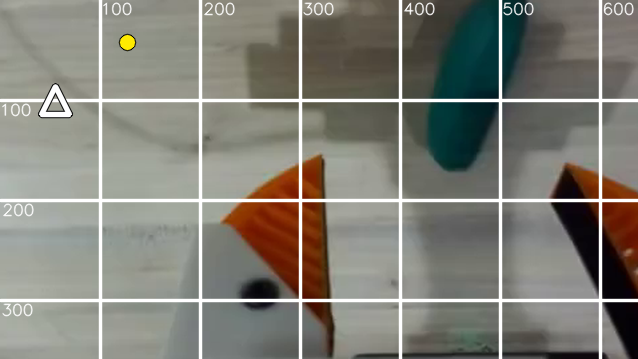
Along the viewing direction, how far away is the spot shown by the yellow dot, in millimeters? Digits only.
235
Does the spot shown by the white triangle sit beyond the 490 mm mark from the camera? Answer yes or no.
no
